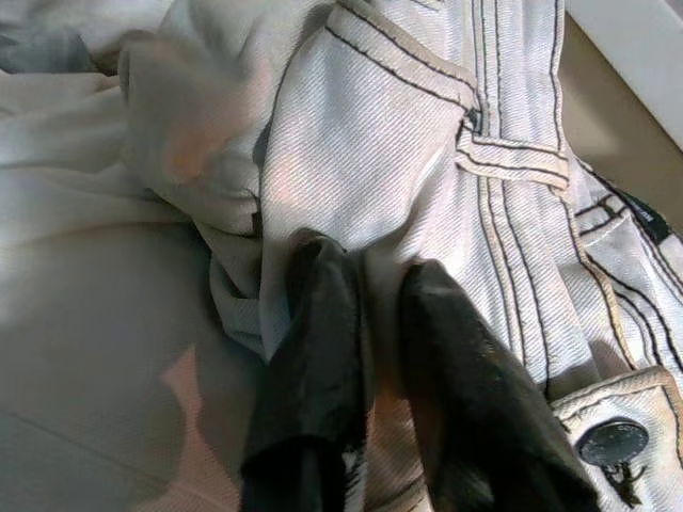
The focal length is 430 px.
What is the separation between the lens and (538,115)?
128 mm

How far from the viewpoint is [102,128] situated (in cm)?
11.6

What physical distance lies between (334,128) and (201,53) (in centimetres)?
4.3

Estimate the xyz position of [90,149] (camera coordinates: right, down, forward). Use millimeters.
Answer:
(-66, -26, 113)

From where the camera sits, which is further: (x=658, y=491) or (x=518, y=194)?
(x=518, y=194)

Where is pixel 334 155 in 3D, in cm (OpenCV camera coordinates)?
(-0.1, -2.2, 9.8)

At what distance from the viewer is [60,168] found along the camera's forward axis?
10.7cm

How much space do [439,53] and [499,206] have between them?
42 millimetres

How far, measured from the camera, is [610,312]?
108mm

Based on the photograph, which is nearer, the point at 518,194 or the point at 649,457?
the point at 649,457

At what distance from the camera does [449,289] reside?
0.081 m

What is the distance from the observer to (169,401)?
0.090 metres

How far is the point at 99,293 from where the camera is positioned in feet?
0.313

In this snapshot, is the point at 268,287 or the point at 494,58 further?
the point at 494,58

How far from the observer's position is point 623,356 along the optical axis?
103mm

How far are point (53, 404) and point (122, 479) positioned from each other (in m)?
0.019

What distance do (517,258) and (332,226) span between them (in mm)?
49

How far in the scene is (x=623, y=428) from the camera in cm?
9.3

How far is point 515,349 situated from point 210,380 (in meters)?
0.069

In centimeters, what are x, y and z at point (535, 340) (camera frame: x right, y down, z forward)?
(4.5, 2.1, 9.9)
